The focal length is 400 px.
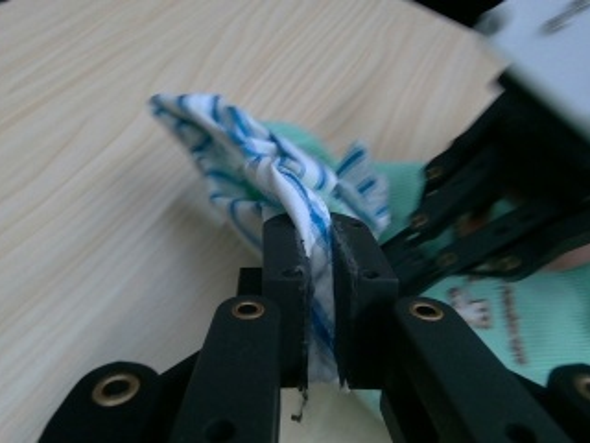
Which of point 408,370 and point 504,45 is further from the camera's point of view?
point 504,45

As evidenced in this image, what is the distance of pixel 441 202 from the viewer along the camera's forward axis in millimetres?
175

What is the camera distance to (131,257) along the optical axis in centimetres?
18.9

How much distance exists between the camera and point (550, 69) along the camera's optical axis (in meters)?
0.120

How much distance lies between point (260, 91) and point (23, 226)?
0.543 ft

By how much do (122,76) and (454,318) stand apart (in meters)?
0.253

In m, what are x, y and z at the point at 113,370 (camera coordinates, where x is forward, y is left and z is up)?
(0.059, 0.028, -0.023)

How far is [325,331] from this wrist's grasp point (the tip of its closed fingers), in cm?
2.8

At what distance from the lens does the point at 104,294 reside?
0.579 ft

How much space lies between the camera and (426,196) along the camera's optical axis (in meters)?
0.182

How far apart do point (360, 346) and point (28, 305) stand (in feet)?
0.510

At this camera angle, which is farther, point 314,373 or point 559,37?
point 559,37

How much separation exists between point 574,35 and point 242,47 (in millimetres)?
226

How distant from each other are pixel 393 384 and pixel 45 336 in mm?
151

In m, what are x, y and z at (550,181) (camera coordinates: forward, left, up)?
(0.151, -0.094, 0.015)

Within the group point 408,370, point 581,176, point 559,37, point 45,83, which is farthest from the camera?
point 45,83

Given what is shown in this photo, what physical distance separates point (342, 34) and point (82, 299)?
0.281m

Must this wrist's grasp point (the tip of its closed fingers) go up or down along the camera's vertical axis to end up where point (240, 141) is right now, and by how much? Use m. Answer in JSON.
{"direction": "up", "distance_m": 0.031}

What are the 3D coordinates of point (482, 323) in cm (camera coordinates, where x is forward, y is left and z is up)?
(20.3, -9.3, -5.1)

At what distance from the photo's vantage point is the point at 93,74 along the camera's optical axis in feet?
0.809

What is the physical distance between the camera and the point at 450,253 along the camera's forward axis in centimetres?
16.7

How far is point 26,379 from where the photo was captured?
0.152 metres

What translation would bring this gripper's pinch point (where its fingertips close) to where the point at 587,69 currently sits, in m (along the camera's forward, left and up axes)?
(0.000, -0.077, 0.050)

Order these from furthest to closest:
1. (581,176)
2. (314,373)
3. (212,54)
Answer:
(212,54)
(581,176)
(314,373)

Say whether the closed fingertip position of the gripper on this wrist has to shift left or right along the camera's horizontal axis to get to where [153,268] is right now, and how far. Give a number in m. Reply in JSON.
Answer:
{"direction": "left", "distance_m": 0.072}

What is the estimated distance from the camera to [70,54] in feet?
0.827

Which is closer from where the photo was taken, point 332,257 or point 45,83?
point 332,257
